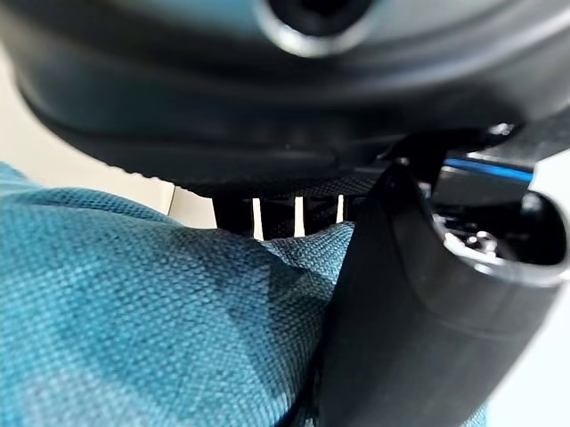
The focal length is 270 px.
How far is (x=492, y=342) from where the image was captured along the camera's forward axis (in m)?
0.054

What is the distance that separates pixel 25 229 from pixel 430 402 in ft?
0.353

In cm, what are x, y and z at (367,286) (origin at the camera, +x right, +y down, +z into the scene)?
(1.7, 1.5, 6.6)

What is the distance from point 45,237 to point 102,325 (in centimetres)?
2.7

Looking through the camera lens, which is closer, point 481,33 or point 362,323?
point 481,33

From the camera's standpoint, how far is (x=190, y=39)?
1.71 inches

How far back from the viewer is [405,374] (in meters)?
0.063

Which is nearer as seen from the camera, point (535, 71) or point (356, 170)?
point (535, 71)

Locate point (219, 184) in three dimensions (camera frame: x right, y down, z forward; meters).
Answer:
(-0.023, -0.012, 0.080)

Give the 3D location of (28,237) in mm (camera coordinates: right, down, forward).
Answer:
(-66, 3, 65)

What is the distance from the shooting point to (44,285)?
6.1 cm

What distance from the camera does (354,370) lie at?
0.235ft

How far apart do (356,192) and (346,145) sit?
0.092ft

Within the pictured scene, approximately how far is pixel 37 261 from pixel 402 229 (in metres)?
0.084

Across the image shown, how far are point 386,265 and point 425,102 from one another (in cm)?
3.4

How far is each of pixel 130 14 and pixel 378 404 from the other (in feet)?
0.312

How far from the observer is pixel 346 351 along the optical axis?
73mm

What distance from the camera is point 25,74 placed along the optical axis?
49 millimetres

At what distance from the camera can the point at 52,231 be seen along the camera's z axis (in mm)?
67

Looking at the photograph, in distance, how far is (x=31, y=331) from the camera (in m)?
0.056

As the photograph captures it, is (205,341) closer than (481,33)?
No
